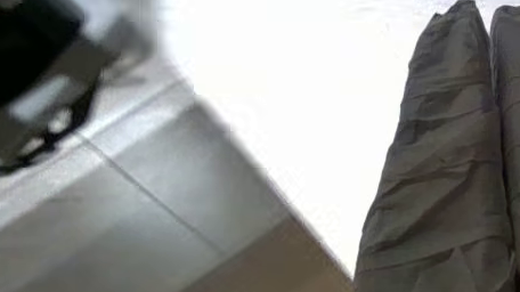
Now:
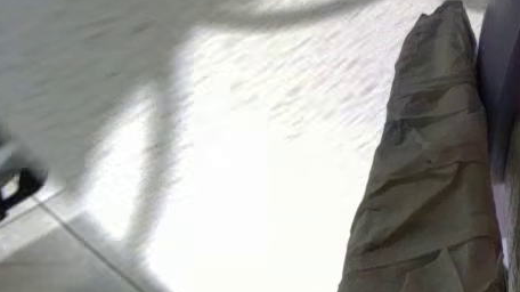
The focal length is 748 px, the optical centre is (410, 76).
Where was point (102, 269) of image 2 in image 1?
[146, 202]
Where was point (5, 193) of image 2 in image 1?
[54, 129]
